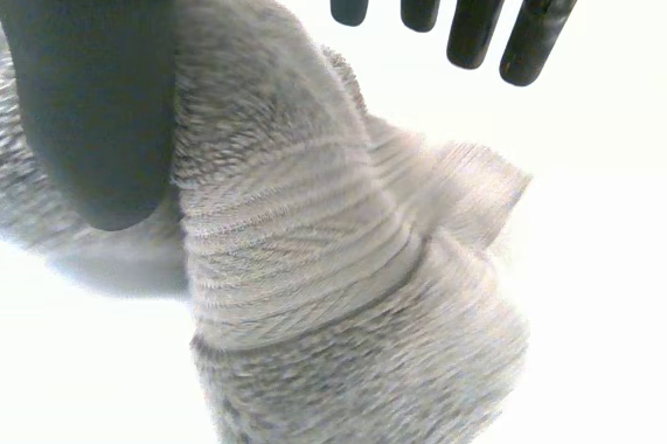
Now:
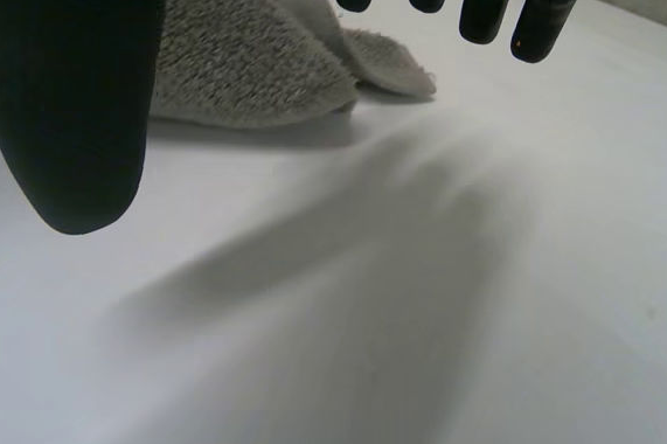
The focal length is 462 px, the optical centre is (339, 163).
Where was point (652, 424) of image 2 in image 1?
out of view
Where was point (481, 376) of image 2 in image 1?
out of view
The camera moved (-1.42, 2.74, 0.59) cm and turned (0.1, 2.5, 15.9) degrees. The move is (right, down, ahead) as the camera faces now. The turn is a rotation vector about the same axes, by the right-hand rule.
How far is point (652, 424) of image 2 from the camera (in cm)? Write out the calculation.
Same point in image 1: out of view, so can't triangulate
Estimated depth ≈ 14.2 cm
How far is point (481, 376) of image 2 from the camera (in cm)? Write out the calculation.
Same point in image 1: out of view, so can't triangulate
Estimated depth ≈ 14.2 cm
